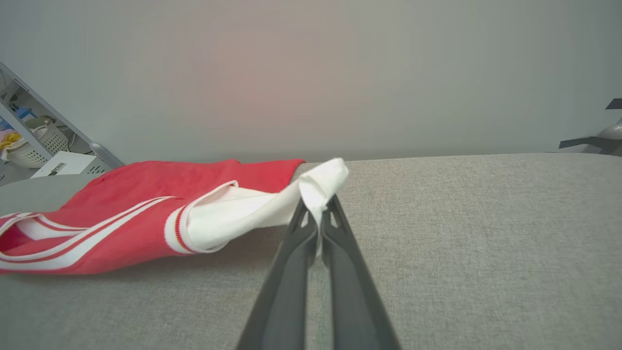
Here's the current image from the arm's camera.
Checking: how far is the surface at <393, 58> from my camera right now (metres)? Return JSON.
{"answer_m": 0.343}
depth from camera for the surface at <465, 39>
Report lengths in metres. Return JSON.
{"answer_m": 0.308}
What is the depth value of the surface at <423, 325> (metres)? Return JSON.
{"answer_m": 0.155}
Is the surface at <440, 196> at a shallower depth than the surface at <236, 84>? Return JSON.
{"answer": true}
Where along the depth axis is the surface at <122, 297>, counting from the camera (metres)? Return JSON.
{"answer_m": 0.205}
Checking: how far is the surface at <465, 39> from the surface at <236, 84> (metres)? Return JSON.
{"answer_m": 0.354}
